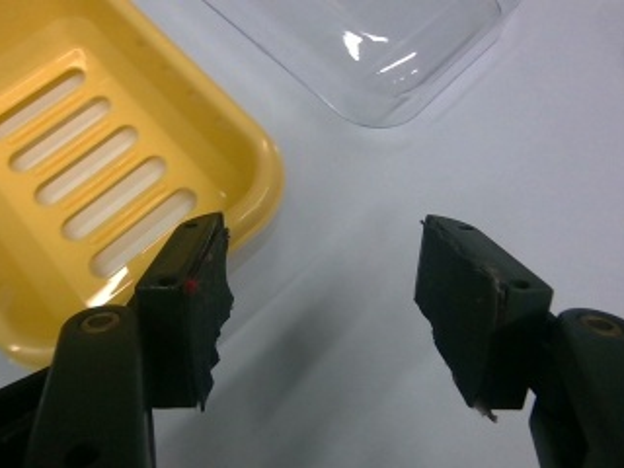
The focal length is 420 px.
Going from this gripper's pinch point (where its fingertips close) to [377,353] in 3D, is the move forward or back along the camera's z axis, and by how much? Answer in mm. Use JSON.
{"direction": "forward", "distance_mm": 29}

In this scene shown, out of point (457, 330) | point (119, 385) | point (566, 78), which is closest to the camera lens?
point (119, 385)

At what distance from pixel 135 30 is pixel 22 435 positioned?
0.417 ft

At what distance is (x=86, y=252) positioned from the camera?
13.6 centimetres

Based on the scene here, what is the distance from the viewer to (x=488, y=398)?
7.9 cm

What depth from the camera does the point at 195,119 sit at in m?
0.14

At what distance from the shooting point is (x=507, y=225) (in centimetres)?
15.9

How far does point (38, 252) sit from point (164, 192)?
46 mm

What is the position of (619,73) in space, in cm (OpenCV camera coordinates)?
(12.8, -6.7, 18.4)

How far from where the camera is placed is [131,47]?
0.473ft

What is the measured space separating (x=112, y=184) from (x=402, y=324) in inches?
4.43

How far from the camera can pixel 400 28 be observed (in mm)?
183

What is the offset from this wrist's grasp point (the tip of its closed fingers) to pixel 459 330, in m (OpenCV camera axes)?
(0.026, 0.013, -0.027)

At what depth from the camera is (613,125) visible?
0.18 m

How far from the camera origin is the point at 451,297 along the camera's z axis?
0.291 ft

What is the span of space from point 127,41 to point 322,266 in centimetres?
10.5

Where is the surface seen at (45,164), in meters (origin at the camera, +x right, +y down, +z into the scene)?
(-0.096, -0.025, 0.145)

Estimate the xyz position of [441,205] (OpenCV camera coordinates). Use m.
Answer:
(0.048, -0.010, 0.160)

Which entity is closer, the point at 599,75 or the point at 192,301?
the point at 192,301

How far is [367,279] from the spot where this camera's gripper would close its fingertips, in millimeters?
41

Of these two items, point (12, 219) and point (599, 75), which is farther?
point (599, 75)

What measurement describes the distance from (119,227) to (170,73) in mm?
55

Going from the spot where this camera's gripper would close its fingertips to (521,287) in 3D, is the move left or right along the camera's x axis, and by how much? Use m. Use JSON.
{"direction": "right", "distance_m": 0.033}

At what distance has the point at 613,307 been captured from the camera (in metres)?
0.15

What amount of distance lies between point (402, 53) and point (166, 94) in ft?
0.33

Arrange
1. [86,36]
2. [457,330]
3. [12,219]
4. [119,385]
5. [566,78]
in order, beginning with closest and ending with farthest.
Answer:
[119,385], [457,330], [12,219], [86,36], [566,78]

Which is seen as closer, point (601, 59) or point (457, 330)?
point (457, 330)
